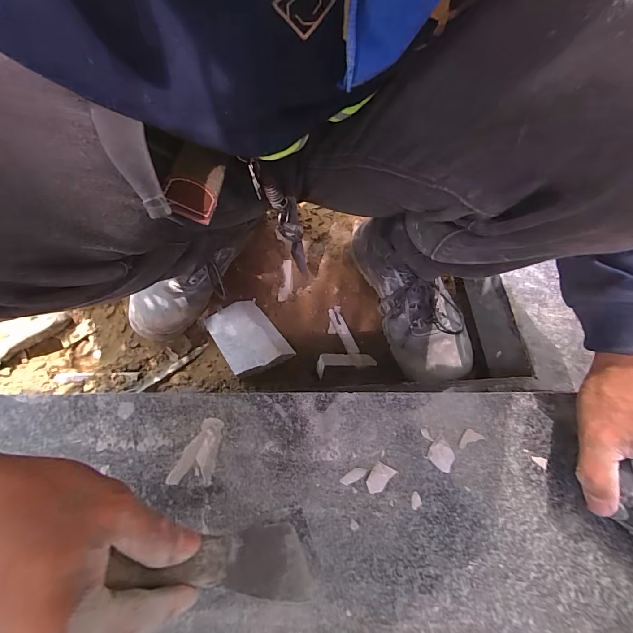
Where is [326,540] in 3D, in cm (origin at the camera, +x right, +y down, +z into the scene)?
(0.8, 16.9, 25.8)

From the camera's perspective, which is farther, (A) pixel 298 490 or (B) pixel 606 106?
(A) pixel 298 490

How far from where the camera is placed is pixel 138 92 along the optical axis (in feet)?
0.56

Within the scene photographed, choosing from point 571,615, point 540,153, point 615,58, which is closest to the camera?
point 615,58

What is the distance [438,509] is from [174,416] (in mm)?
230

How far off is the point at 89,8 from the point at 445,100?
157 mm

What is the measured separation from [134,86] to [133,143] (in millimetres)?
29

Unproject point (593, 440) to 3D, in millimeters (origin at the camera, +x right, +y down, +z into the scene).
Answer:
(199, 89, 246)

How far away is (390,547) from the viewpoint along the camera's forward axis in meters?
0.26

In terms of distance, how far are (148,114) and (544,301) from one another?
41.5 centimetres

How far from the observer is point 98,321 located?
1.842 ft

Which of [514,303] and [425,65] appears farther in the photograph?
[514,303]

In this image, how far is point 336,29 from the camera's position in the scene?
16.4cm

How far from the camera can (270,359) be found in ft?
1.57

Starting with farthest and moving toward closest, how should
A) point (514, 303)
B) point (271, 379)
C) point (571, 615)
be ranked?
point (271, 379)
point (514, 303)
point (571, 615)

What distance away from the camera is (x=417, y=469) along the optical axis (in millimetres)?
279

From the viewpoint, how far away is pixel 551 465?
280 mm

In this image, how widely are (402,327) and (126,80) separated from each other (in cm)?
41.2

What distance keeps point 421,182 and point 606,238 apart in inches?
3.54

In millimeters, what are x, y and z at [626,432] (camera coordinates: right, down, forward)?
(214, 80, 237)

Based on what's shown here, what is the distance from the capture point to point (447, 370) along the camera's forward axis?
0.46m

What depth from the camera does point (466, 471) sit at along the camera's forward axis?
278 millimetres

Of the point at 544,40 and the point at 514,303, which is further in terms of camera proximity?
the point at 514,303
